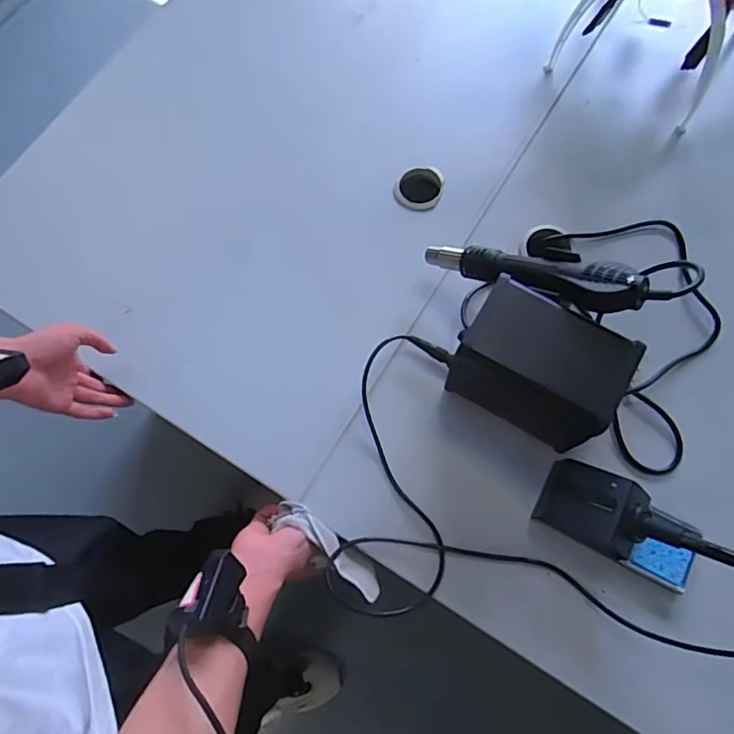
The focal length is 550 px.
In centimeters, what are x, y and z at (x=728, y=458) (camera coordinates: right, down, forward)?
(40.9, 10.4, 62.1)

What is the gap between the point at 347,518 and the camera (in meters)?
0.606

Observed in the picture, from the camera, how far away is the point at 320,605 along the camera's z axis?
42.49 inches

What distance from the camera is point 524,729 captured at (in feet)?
3.000

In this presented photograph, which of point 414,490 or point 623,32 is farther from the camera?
point 623,32

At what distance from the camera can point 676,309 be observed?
0.628 m

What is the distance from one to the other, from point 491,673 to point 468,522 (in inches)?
22.63

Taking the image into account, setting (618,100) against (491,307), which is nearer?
(491,307)

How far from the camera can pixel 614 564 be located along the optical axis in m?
0.570

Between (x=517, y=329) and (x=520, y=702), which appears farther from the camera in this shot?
(x=520, y=702)

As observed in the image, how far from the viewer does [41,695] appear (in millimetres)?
397

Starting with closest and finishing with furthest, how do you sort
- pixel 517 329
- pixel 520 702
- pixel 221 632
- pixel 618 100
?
pixel 221 632
pixel 517 329
pixel 618 100
pixel 520 702

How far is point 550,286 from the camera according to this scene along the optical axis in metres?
0.535

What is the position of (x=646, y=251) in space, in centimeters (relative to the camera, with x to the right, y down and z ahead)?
(34.8, -14.4, 68.3)

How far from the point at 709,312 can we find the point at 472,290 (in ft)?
0.890

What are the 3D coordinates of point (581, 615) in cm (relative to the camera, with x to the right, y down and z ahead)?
(21.8, 25.2, 55.7)

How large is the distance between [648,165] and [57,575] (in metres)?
0.814

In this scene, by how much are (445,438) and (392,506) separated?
97 millimetres

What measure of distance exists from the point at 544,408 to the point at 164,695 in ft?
1.359

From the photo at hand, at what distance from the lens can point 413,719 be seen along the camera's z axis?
0.978m

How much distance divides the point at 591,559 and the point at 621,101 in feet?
1.994

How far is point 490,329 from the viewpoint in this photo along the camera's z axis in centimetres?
52.1

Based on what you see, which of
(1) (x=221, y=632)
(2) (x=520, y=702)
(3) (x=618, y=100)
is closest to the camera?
(1) (x=221, y=632)
